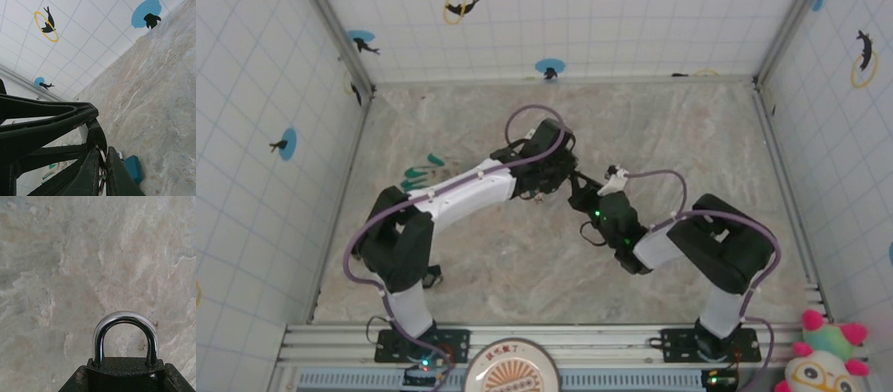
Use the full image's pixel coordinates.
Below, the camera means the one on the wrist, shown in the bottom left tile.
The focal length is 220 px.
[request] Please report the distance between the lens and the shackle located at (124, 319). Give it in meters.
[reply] Depth: 0.090 meters.
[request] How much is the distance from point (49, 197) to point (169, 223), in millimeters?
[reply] I get 157 millimeters.
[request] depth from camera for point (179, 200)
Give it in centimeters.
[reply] That's 27.8 centimeters.
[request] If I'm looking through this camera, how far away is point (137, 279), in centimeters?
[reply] Depth: 25.3 centimeters.
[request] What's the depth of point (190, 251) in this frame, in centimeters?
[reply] Close to 30.4 centimeters.
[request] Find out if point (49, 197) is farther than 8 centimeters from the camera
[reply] Yes
